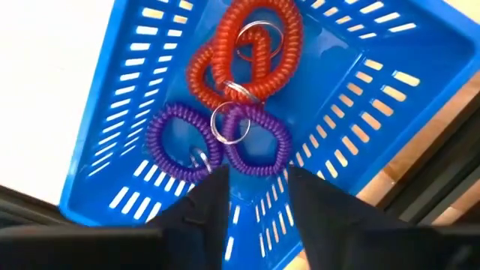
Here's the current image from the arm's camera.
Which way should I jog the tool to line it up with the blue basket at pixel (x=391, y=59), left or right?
I'm going with right.
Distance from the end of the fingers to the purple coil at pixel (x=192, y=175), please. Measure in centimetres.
I estimate 6 centimetres.
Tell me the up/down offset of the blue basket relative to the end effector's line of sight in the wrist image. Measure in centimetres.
The blue basket is 5 centimetres up.
